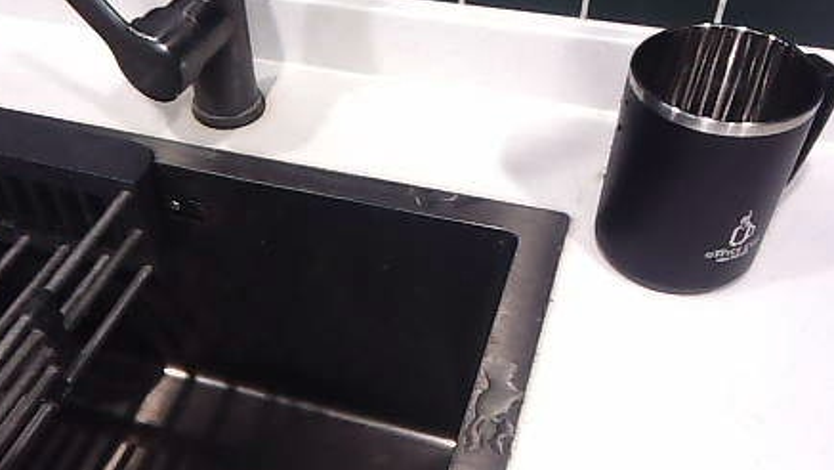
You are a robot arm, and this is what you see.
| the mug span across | 3.2 in |
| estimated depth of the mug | 14.9 in |
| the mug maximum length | 5.2 in |
